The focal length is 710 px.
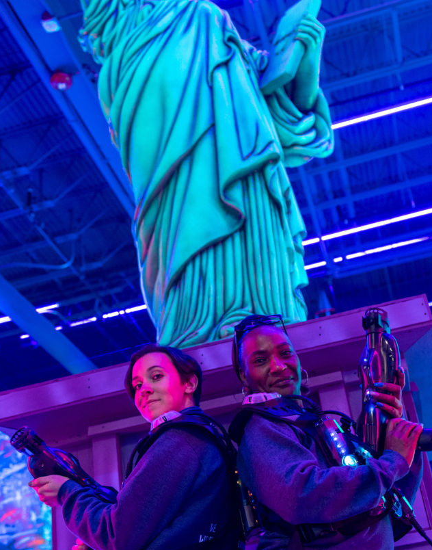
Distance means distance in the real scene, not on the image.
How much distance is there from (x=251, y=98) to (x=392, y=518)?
2814mm

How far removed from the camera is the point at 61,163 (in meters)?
10.8

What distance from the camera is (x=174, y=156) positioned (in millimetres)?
3730

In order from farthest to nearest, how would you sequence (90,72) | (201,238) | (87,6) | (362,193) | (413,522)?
(362,193) > (90,72) > (87,6) > (201,238) > (413,522)

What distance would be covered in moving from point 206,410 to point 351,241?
10.4m

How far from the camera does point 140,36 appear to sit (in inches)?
166

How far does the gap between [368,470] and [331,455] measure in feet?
0.45

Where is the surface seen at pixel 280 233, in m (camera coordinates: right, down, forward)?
(0.33, -0.21, 3.61)

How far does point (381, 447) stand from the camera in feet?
5.09

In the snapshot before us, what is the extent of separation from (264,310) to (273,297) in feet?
0.28

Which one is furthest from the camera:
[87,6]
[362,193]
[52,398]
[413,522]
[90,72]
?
[362,193]

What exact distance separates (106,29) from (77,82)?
429 cm

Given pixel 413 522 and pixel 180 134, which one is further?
pixel 180 134

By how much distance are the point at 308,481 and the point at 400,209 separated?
11.4 meters

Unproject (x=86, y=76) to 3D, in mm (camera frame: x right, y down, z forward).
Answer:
(-1580, -2425, 8698)

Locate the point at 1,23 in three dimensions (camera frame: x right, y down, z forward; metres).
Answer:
(-2.63, -3.07, 8.74)

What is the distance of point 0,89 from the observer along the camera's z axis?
9630 mm

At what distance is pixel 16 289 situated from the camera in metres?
12.1

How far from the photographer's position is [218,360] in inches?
102

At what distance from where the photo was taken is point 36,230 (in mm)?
11832

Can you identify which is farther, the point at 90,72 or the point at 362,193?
the point at 362,193

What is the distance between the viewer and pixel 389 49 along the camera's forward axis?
962 centimetres
